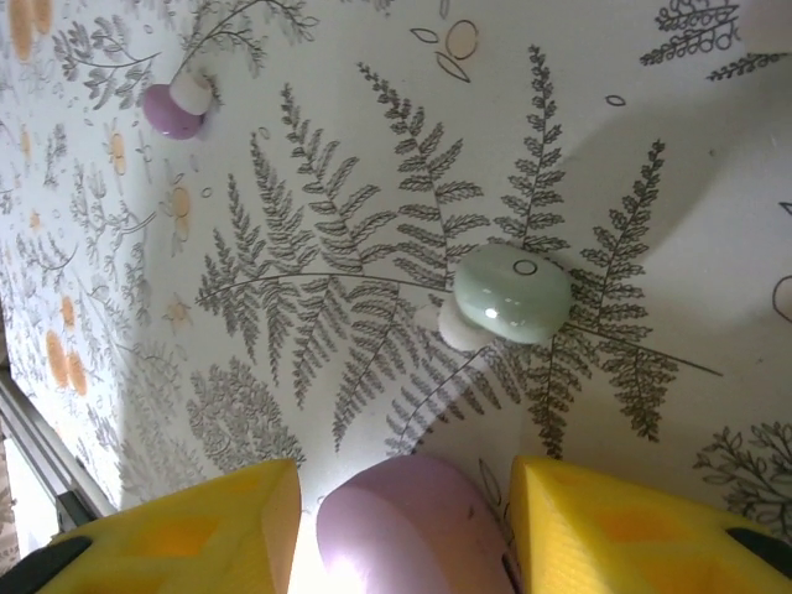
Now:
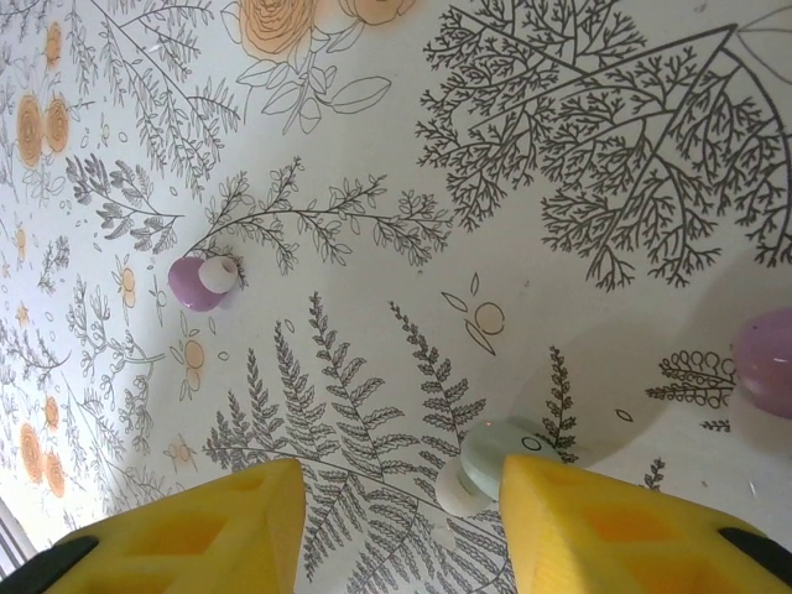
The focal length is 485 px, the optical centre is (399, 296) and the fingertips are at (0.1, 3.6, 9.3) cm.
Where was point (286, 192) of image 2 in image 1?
out of view
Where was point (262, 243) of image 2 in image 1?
[233, 49]
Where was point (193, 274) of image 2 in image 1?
[166, 93]
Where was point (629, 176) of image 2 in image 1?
out of view
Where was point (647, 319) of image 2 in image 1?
out of view
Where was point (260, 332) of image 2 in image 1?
[237, 151]
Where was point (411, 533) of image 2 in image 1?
[394, 324]
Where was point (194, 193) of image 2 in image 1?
[167, 22]
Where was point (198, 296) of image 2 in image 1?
[173, 118]
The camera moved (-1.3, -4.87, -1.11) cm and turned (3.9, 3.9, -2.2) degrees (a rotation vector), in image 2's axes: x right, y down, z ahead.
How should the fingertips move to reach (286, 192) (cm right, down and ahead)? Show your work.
Match in image 1: out of view, so can't triangulate
Estimated depth: about 14.7 cm
Right of the camera = (x - centre x) * depth / focal length = (286 - 399) * 14.7 / 485 = -3.4 cm
Down from the camera = (y - centre y) * depth / focal length = (192 - 296) * 14.7 / 485 = -3.2 cm
From the fingertips = (right, down, depth) - fingertips = (-3.4, -3.2, 14.7) - (0.1, 3.6, 9.3) = (-3.5, -6.8, 5.4) cm
Between the fingers? no
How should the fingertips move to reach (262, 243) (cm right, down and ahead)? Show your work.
Match in image 1: (233, 49)
Lens distortion: small
Corrected for the turn = (233, 49) rotated by (-3.9, -3.9, 2.2) degrees = (210, 77)
Disparity in y = 77 - 243 = -166 px
Pixels from centre = 77 - 296 = -219 px
Depth = (focal length * move down - pixels from centre * move ahead) / disparity = (485 * (-4.87) - (-219) * (-1.11)) / (-166) = (-2361.95 - 243.09) / (-166) = -2605.04 / (-166) = 15.7 cm
Right of the camera = (x - centre x) * depth / focal length = (262 - 399) * 15.7 / 485 = -4.4 cm
Down from the camera = (y - centre y) * depth / focal length = (243 - 296) * 15.7 / 485 = -1.7 cm
From the fingertips = (right, down, depth) - fingertips = (-4.4, -1.7, 15.7) - (0.1, 3.6, 9.3) = (-4.5, -5.3, 6.4) cm
Between the fingers? no
